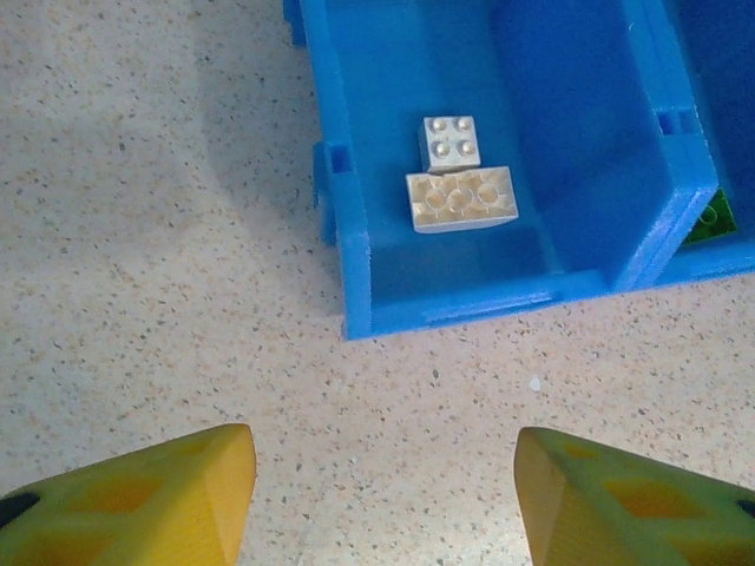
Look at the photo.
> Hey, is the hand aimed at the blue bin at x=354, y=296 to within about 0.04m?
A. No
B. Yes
B.
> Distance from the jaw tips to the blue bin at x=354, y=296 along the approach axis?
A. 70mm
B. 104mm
B.
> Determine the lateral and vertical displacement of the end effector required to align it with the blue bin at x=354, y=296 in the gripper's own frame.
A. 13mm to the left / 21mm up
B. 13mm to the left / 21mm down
B.
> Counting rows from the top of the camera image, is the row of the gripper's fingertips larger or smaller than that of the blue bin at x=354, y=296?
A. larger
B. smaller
A.
